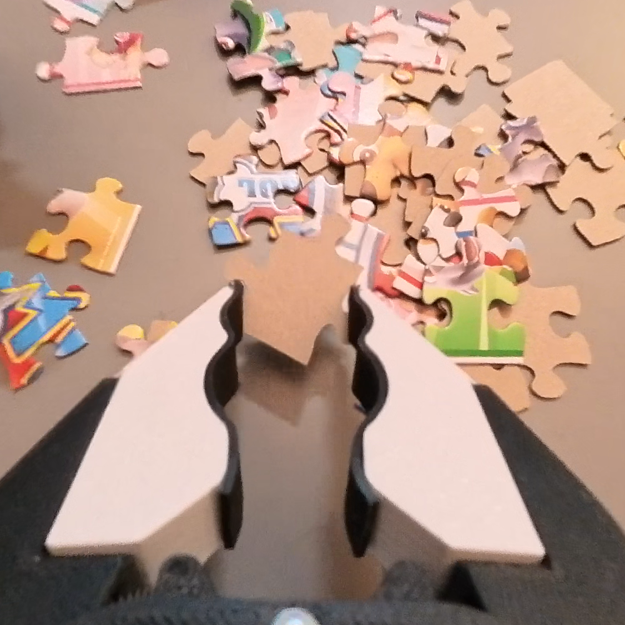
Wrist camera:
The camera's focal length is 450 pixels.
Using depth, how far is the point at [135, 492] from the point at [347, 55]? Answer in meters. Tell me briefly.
About 0.220 metres apart.
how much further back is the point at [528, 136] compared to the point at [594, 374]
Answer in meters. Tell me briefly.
Around 0.031 metres, I think.
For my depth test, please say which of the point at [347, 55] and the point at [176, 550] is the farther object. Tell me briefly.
The point at [347, 55] is more distant.
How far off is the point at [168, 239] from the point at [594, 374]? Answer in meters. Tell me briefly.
It's about 0.178 metres.
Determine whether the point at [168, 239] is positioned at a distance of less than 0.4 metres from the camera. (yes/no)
Yes
